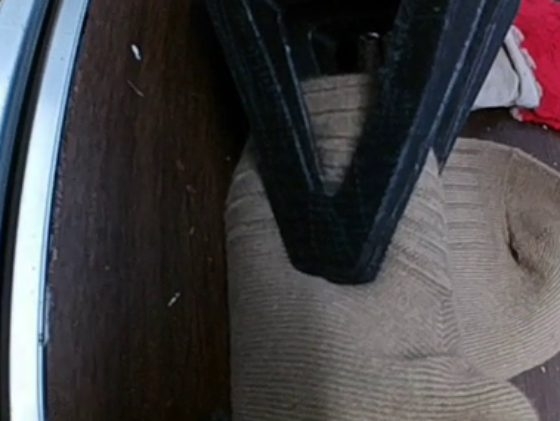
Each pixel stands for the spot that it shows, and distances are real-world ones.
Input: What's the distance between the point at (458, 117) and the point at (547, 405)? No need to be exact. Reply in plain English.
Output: Around 12 cm.
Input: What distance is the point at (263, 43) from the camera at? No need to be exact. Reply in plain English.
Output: The depth is 10 cm.
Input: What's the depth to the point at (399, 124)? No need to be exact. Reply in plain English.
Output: It's roughly 9 cm from the lens.
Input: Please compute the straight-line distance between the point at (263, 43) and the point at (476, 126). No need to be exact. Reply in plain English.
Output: About 11 cm apart.
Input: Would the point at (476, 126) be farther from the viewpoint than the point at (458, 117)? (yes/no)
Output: yes
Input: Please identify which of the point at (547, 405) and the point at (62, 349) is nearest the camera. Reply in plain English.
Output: Pretty sure it's the point at (62, 349).
